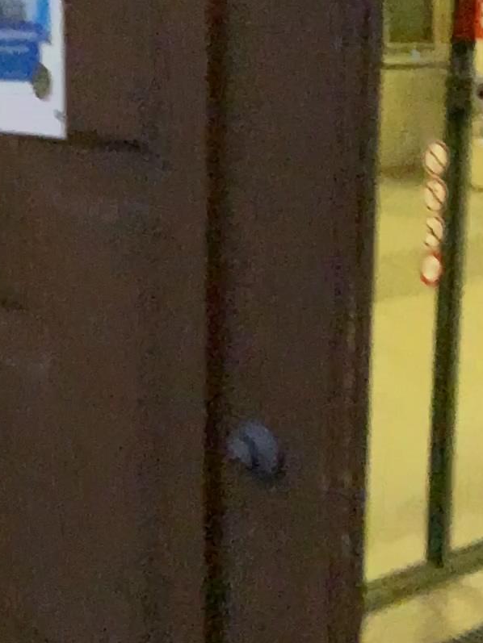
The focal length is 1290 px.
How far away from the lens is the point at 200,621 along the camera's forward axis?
141 cm

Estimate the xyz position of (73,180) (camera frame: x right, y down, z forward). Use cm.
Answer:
(-19, -16, 147)

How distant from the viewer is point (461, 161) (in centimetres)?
374

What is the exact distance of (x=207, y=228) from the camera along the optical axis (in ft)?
4.22

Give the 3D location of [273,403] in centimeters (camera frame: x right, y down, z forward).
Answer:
(3, 8, 125)

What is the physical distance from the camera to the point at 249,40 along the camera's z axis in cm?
122

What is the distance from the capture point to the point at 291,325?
1.22 m

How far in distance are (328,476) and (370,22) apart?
1.33ft

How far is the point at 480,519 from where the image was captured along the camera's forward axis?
4512 millimetres

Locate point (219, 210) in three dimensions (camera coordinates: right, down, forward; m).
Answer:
(-0.02, -0.11, 1.27)

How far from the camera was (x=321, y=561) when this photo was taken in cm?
121

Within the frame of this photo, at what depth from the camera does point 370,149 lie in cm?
114

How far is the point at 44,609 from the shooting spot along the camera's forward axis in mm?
1646
